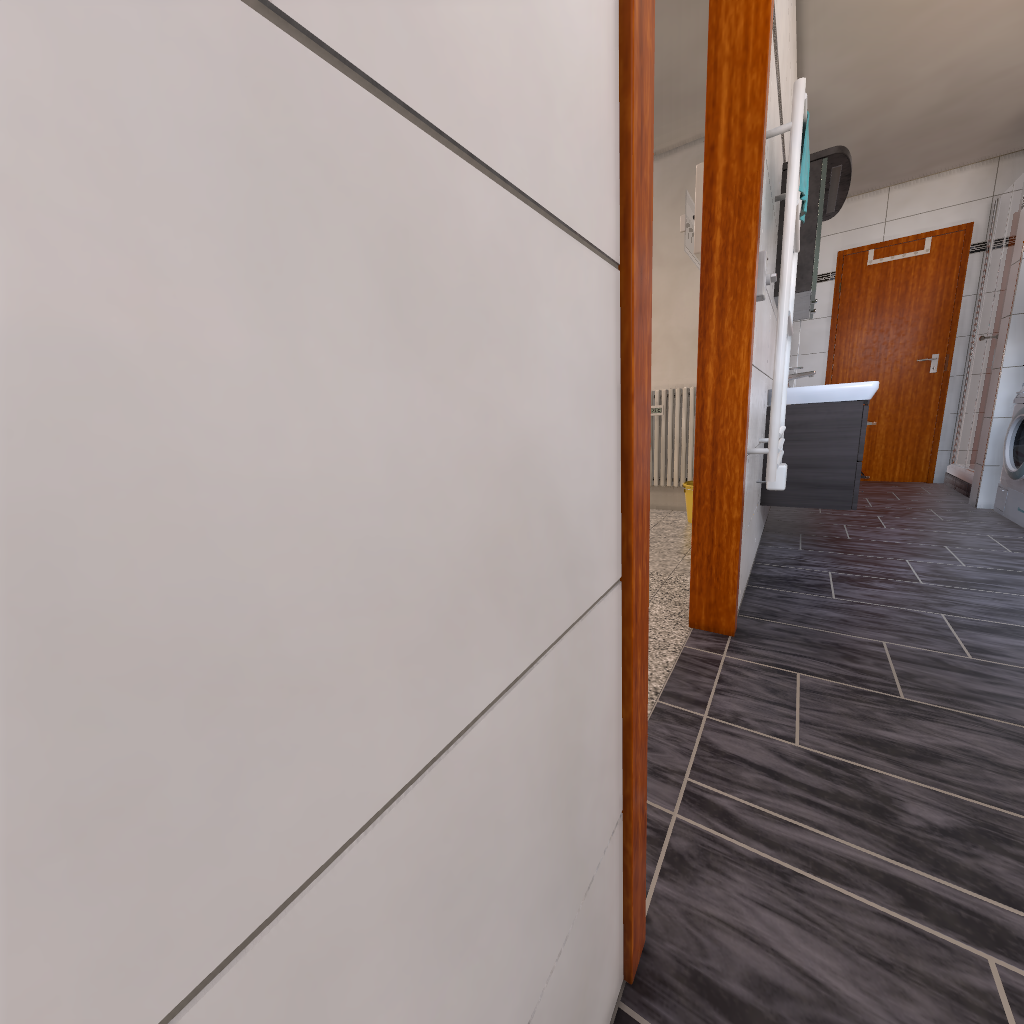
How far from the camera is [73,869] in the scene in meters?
0.11

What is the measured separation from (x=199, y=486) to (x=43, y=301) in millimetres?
51

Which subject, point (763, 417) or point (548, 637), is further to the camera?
point (763, 417)

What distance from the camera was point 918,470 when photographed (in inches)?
141.71

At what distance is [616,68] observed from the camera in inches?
13.44

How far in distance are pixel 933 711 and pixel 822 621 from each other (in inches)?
18.09

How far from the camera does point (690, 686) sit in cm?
115.8

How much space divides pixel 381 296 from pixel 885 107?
12.885 feet

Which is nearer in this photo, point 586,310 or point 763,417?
point 586,310

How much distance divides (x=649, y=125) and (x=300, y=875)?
577 millimetres

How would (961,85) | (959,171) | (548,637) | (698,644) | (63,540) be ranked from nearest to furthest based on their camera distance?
(63,540) < (548,637) < (698,644) < (961,85) < (959,171)

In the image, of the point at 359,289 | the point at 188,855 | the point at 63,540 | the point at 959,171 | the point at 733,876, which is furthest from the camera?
the point at 959,171

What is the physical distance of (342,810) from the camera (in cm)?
17.3

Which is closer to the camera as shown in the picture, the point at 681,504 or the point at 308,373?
the point at 308,373

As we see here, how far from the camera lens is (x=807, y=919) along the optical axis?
62.1cm

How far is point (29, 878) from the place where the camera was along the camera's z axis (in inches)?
3.95

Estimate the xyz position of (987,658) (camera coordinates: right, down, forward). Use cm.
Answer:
(136.7, 42.1, 119.9)

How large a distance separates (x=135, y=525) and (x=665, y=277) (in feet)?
11.23

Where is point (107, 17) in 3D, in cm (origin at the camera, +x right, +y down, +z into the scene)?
(-9.8, -12.0, 10.1)

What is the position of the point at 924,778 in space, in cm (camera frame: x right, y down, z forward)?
(82.8, 53.5, 83.7)

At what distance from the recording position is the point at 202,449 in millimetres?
123

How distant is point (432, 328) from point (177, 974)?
0.806 feet

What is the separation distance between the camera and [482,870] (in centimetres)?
26.2
